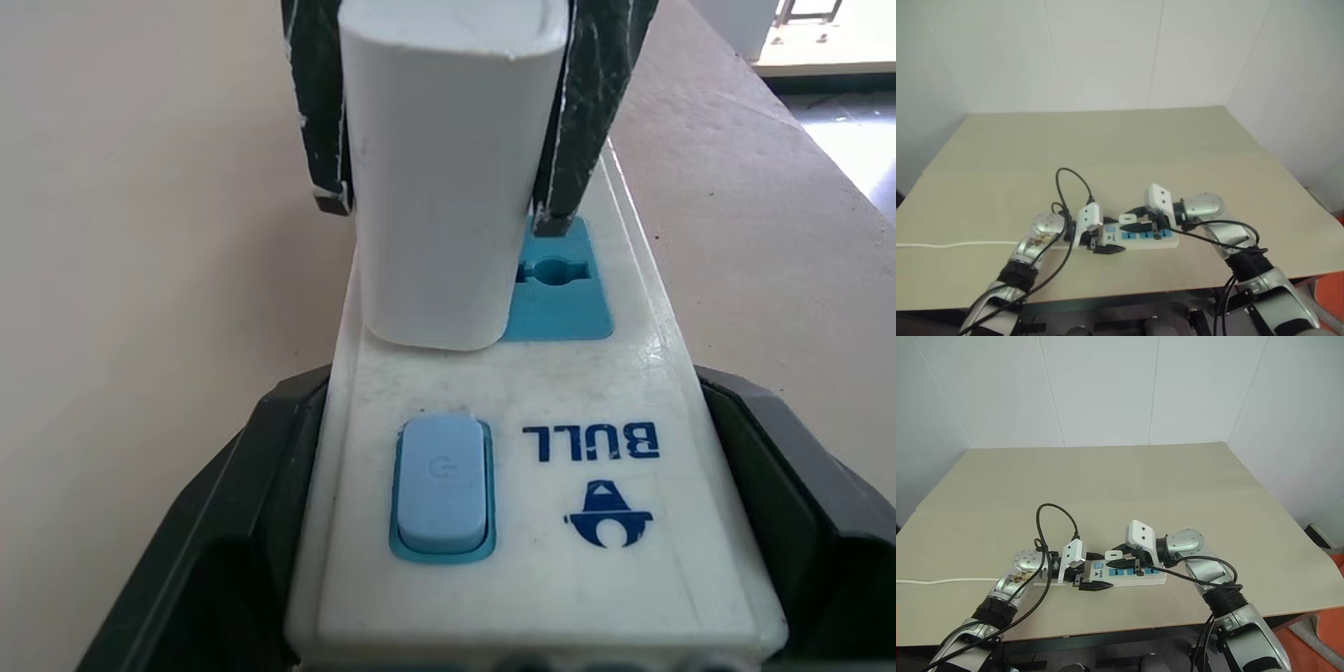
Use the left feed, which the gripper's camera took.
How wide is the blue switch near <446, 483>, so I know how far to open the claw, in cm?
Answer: 1.2cm
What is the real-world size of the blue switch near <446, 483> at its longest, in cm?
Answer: 1.9cm
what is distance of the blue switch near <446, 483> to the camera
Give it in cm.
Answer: 7.3cm
